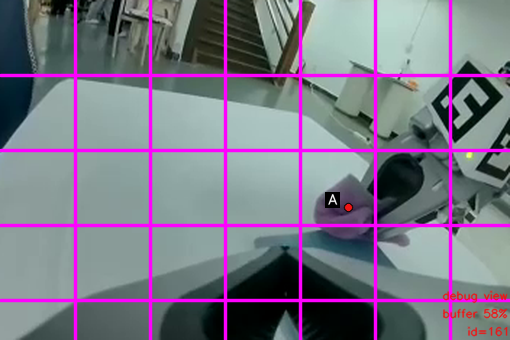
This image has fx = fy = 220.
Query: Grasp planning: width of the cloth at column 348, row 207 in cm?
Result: 6.0
